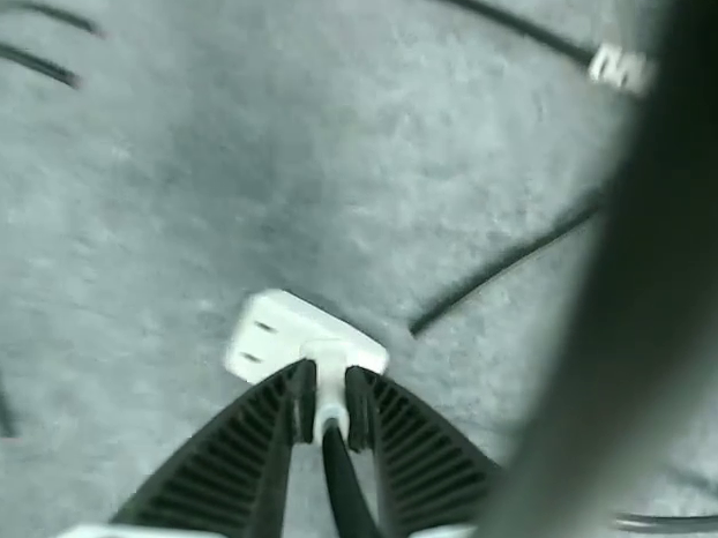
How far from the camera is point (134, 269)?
0.675 ft

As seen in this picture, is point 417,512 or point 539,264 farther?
point 539,264

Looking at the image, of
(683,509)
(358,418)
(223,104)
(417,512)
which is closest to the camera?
(417,512)

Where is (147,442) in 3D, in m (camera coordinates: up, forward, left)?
(-0.068, 0.206, 0.083)

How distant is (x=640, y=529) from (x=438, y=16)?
181 mm

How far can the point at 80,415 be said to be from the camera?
21.3cm

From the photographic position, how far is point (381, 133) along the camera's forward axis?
0.182 metres

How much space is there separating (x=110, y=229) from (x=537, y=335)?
165 millimetres

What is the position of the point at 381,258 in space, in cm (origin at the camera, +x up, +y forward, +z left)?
(0.4, 18.2, -0.8)

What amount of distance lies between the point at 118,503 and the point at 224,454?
0.495ft

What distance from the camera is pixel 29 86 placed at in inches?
8.55

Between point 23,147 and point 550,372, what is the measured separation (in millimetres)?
222

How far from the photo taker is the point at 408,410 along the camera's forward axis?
106 millimetres

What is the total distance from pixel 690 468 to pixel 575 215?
0.087 metres

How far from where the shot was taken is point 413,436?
0.097m

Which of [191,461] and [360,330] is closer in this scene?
[191,461]

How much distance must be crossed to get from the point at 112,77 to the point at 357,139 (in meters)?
0.103

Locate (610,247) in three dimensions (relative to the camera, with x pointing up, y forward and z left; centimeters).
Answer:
(0.7, 16.4, -8.0)

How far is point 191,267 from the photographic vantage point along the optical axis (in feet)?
0.656

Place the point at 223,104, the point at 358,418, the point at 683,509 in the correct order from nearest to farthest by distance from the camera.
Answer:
the point at 358,418
the point at 683,509
the point at 223,104

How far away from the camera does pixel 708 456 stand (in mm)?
159

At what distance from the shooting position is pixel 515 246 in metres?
0.171
